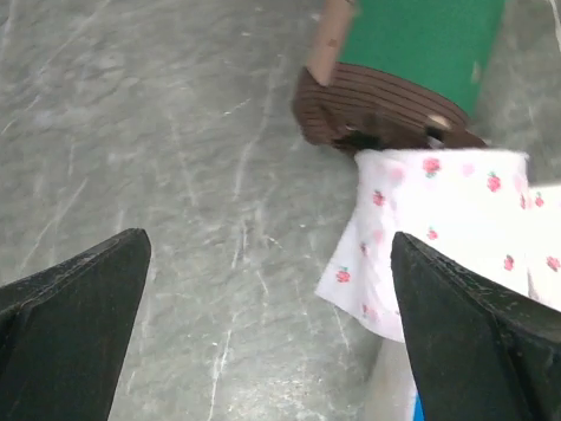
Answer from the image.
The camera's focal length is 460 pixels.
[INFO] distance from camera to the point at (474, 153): 26 centimetres
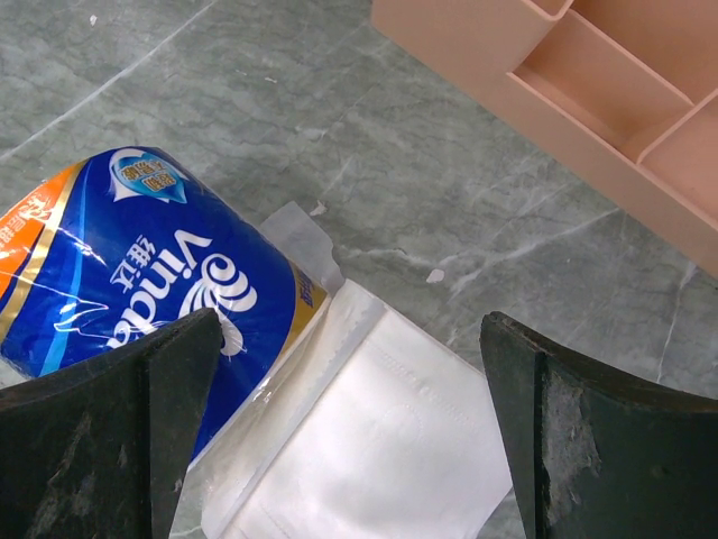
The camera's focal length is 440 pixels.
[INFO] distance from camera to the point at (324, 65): 25 centimetres
